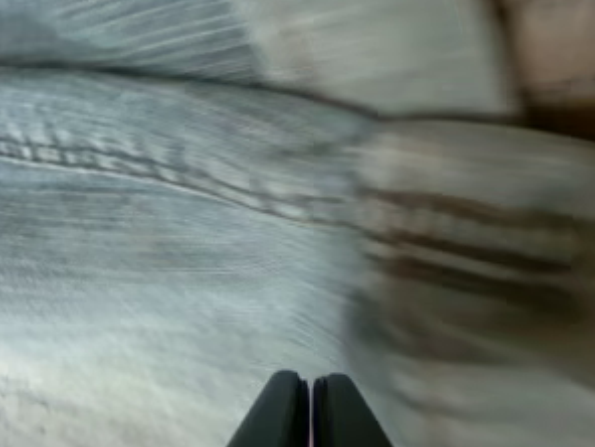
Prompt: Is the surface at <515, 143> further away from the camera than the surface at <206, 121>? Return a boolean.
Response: false

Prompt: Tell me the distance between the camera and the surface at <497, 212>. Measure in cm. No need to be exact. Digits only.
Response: 10

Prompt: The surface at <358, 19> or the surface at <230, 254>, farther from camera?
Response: surface at <230, 254>

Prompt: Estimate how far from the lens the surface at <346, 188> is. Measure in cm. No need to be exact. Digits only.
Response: 11

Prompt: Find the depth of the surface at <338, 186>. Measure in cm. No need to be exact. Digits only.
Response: 11

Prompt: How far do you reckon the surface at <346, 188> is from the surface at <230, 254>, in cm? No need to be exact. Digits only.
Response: 3

